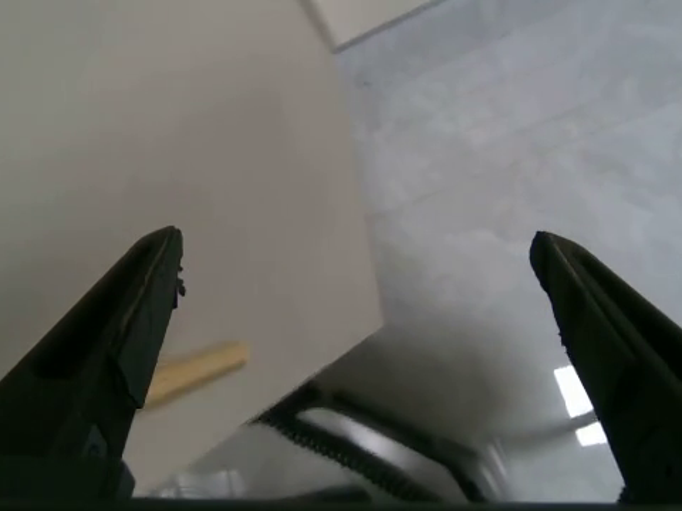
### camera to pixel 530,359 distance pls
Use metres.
Approx. 0.709 m

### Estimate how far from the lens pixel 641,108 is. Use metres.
Approx. 0.683 m

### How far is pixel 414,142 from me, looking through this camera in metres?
Approx. 0.762 m

